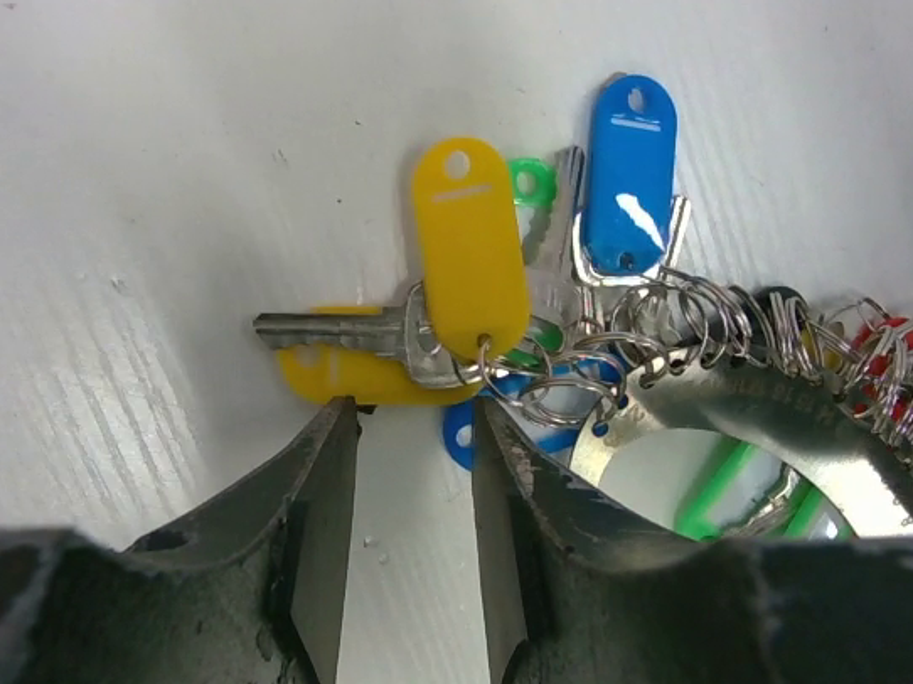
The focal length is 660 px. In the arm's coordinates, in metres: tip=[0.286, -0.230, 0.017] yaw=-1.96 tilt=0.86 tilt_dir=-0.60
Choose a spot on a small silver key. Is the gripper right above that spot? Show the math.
Small silver key: at (398, 334)
Where the gripper would land: (408, 408)
Error right in the image ≈ -0.003 m
Error up in the image ≈ 0.017 m
Image right, in the arm's axes = (cos(yaw), sin(yaw)) = (cos(-1.96), sin(-1.96)) = (-0.379, -0.925)
Image up, in the arm's axes = (-sin(yaw), cos(yaw)) = (0.925, -0.379)
Move = error right × image right + error up × image up = -0.003 × (-0.379, -0.925) + 0.017 × (0.925, -0.379) = (0.017, -0.004) m
New position = tip + move = (0.286, -0.230) + (0.017, -0.004) = (0.303, -0.234) m
Distance to move = √(0.017² + (-0.004)²) = 0.017 m
Lined up (within 0.02 m)? 0.017 < 0.02, so yes
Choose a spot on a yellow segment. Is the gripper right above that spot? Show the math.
Yellow segment: at (462, 184)
Where the gripper would land: (408, 408)
Error right in the image ≈ 0.011 m
Error up in the image ≈ 0.051 m
Image right, in the arm's axes = (cos(yaw), sin(yaw)) = (cos(-1.96), sin(-1.96)) = (-0.379, -0.925)
Image up, in the arm's axes = (-sin(yaw), cos(yaw)) = (0.925, -0.379)
Move = error right × image right + error up × image up = 0.011 × (-0.379, -0.925) + 0.051 × (0.925, -0.379) = (0.043, -0.030) m
New position = tip + move = (0.286, -0.230) + (0.043, -0.030) = (0.329, -0.260) m
Distance to move = √(0.043² + (-0.030)²) = 0.052 m
Lined up (within 0.02 m)? 0.052 ≥ 0.02, so no
